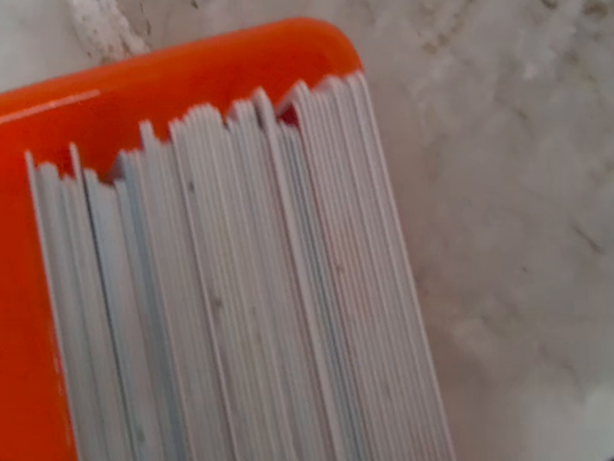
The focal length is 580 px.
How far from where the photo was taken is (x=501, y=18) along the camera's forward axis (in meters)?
0.13

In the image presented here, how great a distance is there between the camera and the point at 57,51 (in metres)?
0.14

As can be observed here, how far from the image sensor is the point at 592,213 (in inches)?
5.25

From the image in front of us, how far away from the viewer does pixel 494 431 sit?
0.451 feet

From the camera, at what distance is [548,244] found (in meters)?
0.14

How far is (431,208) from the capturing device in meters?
0.14

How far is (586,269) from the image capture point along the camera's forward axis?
134mm

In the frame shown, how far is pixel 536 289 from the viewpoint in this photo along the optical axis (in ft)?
0.44

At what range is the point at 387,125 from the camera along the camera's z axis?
0.451 ft
